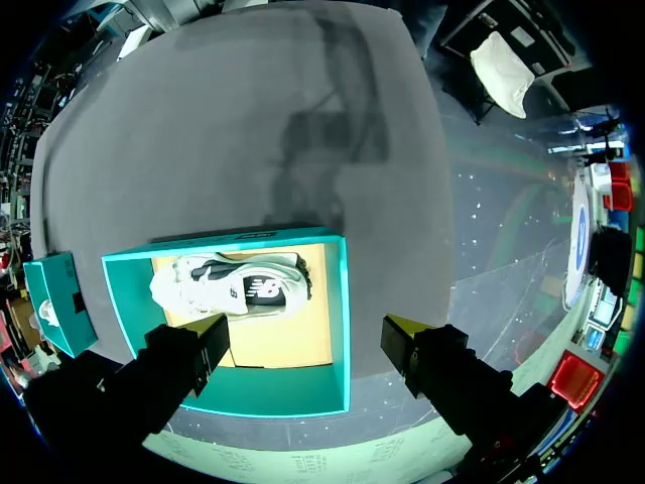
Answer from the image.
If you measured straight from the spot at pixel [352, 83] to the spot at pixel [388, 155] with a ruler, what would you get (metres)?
0.169 metres
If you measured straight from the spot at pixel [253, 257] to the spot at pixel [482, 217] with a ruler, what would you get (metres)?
1.570 metres
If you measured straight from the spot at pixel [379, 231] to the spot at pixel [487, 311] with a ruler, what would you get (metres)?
1.751 metres
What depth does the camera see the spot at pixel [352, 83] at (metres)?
0.336 metres
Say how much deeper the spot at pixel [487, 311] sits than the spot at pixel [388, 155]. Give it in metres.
0.942 metres
